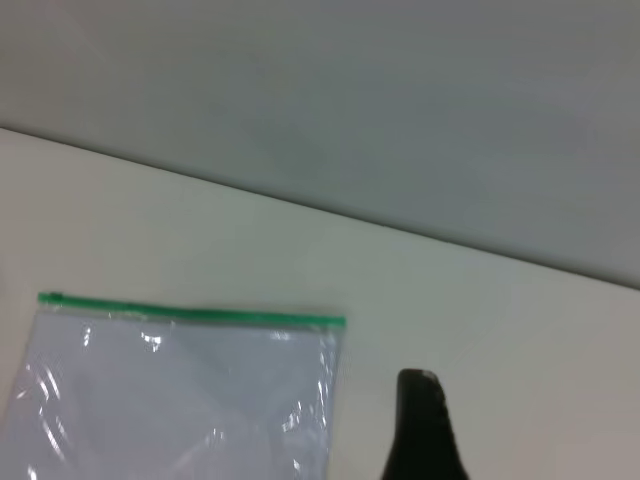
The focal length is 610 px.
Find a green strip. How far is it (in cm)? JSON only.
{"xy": [47, 297], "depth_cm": 65.6}
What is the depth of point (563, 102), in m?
0.419
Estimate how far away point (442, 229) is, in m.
0.675
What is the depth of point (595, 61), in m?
0.376
